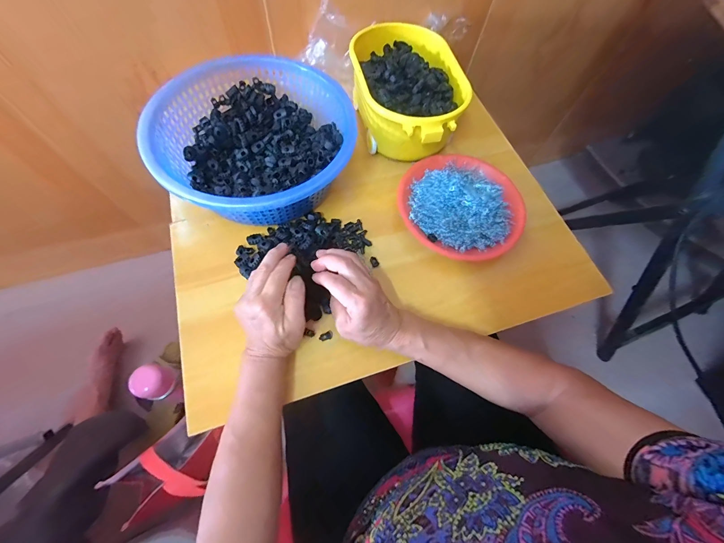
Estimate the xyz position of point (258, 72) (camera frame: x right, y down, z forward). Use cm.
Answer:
(-16.2, -31.2, 48.0)

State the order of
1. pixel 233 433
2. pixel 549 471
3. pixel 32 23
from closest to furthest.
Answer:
pixel 549 471 → pixel 233 433 → pixel 32 23

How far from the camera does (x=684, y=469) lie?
20.6cm

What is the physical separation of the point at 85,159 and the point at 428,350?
781mm

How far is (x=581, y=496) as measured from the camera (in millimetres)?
211

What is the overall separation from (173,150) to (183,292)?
0.207 meters

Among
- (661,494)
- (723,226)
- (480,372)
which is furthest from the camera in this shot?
(723,226)

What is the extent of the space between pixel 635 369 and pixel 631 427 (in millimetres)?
770

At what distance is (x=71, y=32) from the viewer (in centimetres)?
46.7

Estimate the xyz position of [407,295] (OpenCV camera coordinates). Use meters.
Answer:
(0.063, 0.033, 0.430)

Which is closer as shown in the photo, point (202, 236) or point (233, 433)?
point (233, 433)

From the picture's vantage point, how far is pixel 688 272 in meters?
1.094

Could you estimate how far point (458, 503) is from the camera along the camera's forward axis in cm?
23.8

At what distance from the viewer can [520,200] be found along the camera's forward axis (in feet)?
1.589

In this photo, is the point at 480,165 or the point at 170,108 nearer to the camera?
the point at 170,108

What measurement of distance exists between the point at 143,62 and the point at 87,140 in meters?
0.213

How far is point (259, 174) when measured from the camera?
1.564ft

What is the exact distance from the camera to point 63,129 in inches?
22.82

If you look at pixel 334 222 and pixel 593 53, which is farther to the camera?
pixel 593 53

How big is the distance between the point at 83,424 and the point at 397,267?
0.740 metres

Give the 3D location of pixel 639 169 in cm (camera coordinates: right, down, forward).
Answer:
(108.5, -39.9, 119.6)

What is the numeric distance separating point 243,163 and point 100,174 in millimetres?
430

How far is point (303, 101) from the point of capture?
500 mm
